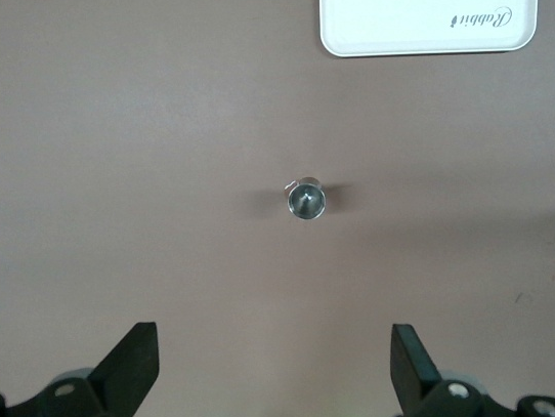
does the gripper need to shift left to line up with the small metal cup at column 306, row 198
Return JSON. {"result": false}
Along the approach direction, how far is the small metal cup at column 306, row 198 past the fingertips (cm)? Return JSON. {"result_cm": 42.4}
